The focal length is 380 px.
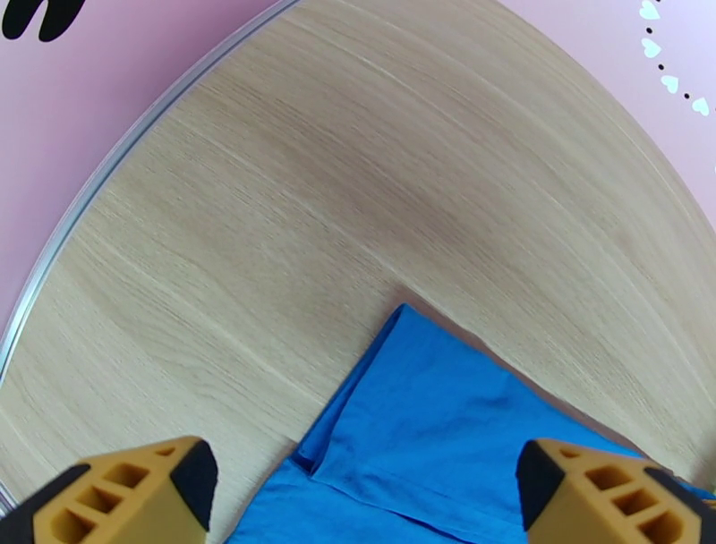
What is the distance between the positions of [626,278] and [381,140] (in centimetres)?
24.6

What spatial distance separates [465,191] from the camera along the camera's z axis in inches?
10.11

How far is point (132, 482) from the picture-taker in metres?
0.070

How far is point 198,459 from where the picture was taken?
83 millimetres

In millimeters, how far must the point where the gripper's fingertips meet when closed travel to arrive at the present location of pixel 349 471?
141

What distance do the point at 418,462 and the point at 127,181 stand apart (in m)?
0.275

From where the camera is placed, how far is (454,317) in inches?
9.47

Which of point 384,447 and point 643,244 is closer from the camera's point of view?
point 384,447

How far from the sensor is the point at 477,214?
0.837 feet

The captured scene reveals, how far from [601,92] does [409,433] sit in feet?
1.308

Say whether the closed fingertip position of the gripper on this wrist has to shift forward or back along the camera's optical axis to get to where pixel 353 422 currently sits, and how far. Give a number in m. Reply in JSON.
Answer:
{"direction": "forward", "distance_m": 0.127}

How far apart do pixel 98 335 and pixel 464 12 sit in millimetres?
426

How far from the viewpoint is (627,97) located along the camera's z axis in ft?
0.991

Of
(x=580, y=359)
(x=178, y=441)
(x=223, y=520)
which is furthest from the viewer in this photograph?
(x=580, y=359)

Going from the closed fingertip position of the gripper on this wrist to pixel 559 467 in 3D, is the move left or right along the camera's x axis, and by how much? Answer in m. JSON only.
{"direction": "right", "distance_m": 0.044}

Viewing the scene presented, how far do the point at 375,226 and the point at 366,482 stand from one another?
165 mm

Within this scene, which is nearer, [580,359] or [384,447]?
[384,447]

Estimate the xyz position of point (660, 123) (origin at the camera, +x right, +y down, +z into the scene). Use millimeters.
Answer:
(344, -181, 291)

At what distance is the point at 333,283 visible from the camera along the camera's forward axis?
231mm

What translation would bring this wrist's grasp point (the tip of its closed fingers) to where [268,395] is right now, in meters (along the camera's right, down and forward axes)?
(-0.059, 0.021, 0.124)

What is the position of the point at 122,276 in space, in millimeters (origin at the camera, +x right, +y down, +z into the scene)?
(-159, -2, 209)

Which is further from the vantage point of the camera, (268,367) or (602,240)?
(602,240)

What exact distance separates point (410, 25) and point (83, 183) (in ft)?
1.066

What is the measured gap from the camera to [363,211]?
9.52 inches

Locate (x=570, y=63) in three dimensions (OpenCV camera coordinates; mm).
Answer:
(229, -238, 309)

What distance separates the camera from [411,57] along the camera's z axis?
27.1 centimetres

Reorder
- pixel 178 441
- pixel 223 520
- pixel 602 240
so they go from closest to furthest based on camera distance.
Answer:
pixel 178 441
pixel 223 520
pixel 602 240
